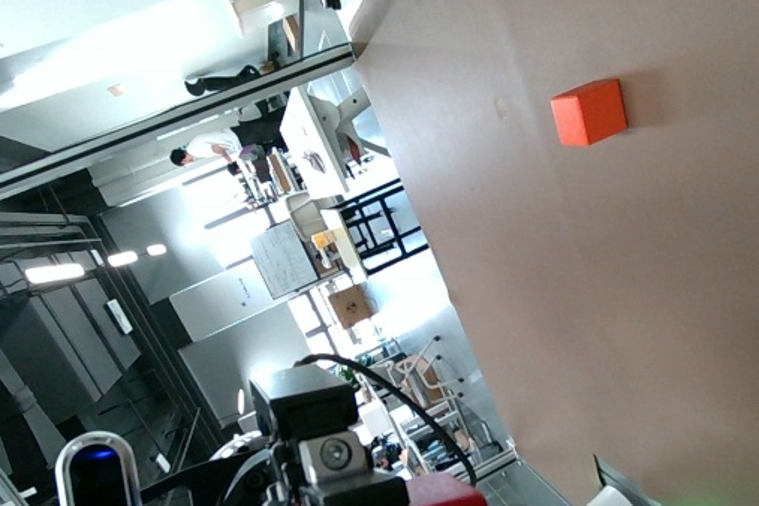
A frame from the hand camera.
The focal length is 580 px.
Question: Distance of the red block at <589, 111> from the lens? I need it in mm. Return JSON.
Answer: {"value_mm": 561}

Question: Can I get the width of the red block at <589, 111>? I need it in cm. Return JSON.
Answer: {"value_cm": 6.8}

